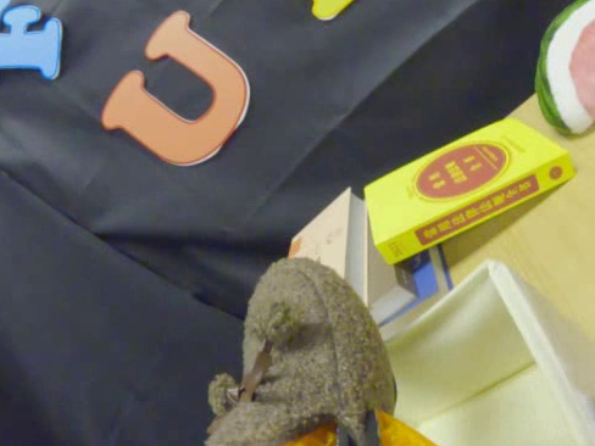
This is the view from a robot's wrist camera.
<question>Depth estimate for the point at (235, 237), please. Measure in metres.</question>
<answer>0.930 m</answer>
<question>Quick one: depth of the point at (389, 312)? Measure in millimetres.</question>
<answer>457 mm</answer>
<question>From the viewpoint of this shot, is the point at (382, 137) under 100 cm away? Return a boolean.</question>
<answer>true</answer>
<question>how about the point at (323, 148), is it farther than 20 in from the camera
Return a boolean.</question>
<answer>true</answer>
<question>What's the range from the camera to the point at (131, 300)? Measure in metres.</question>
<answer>0.881 m</answer>
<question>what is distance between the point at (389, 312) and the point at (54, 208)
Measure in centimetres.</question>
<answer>89.7 cm</answer>
